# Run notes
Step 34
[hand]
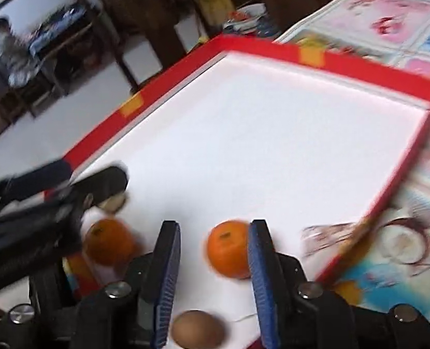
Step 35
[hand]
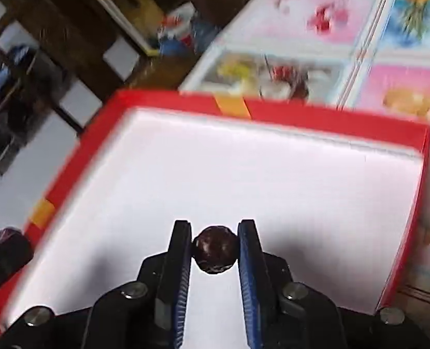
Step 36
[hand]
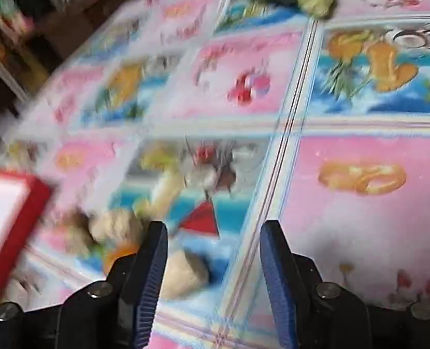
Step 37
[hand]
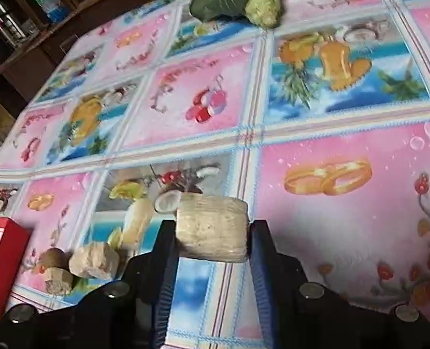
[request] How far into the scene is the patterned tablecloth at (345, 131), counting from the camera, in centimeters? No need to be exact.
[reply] 19 cm
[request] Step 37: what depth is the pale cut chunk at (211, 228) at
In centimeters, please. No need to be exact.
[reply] 11 cm
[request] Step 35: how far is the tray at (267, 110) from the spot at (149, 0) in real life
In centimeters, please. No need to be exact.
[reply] 197 cm
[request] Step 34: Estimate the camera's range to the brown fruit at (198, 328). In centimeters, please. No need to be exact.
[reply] 15 cm
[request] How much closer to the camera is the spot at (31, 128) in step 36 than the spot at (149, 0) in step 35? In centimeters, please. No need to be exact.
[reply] 136 cm
